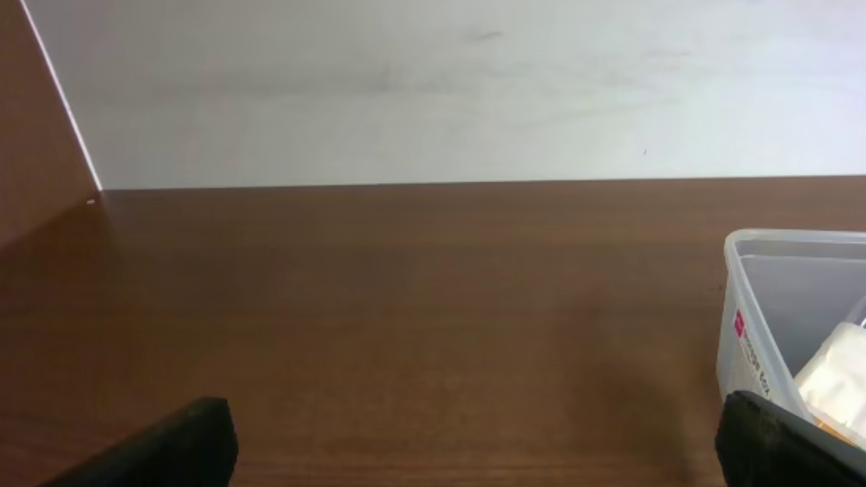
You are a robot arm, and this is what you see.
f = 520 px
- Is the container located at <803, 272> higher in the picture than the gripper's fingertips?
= yes
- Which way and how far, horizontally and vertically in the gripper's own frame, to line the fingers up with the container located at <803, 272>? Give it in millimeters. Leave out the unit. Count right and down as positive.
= (188, 75)
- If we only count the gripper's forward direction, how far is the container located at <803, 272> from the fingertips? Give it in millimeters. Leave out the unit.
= 187
